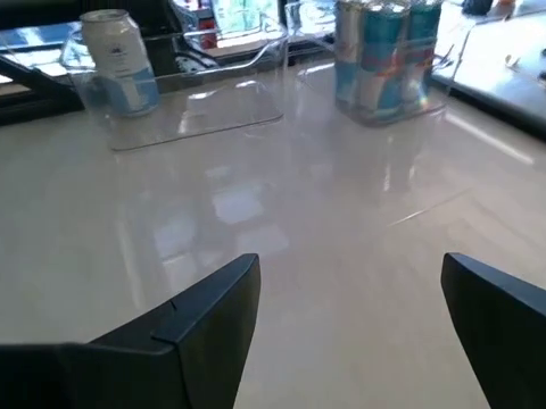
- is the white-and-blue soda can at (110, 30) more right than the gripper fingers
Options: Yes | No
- No
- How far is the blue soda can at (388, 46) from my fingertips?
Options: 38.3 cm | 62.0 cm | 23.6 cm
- 38.3 cm
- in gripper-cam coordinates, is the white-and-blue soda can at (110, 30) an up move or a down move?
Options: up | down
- up
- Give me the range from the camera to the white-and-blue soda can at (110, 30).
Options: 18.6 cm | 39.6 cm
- 39.6 cm
